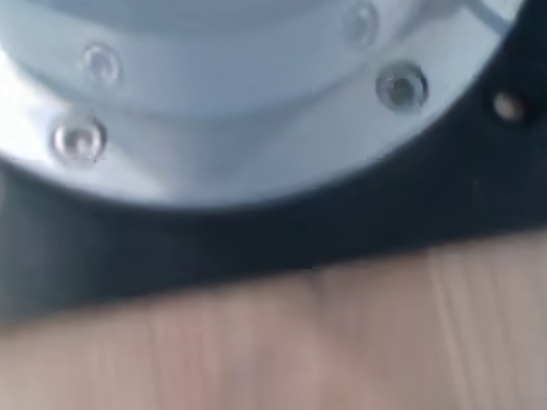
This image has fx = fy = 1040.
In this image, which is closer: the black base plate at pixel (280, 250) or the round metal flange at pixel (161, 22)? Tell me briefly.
The round metal flange, I think.
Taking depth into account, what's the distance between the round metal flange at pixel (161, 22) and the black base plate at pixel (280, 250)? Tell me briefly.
Best guess: 5.7 cm.
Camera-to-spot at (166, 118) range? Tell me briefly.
17.3 cm from the camera.
